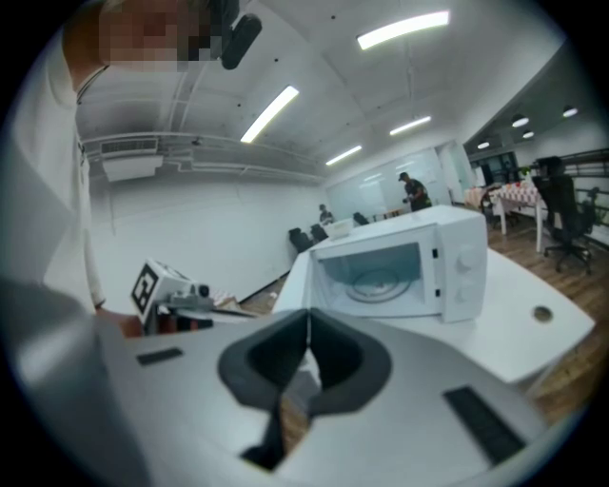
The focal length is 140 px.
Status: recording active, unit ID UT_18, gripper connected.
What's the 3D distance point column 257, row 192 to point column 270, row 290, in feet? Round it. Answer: 8
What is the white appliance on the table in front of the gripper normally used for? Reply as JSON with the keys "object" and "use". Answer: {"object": "microwave", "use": "heating or cooking food"}
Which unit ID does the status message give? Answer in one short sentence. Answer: The unit ID is UT_18.
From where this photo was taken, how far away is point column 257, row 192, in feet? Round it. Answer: 12
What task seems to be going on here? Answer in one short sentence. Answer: Someone seems to be using a hand-held gripper near a microwave, perhaps to put something in it or operate it.
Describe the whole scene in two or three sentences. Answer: A wide, fisheye view shows a bright room with white walls, long ceiling lights and a wooden floor. A white microwave sits on a white table in front of the gripper, with a person close by on the left. Farther back are other people, dark office chairs and a table with a checked cloth.
